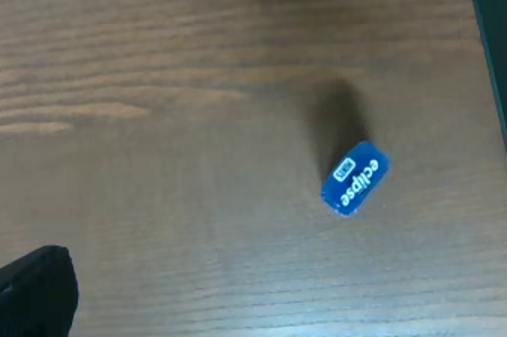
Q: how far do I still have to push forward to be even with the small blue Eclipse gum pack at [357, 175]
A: Looks like 14.1 cm.
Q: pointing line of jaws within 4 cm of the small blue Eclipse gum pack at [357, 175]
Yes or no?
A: No
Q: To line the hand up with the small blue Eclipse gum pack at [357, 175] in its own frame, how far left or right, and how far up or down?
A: Shift 3.4 cm right and 7.4 cm down.
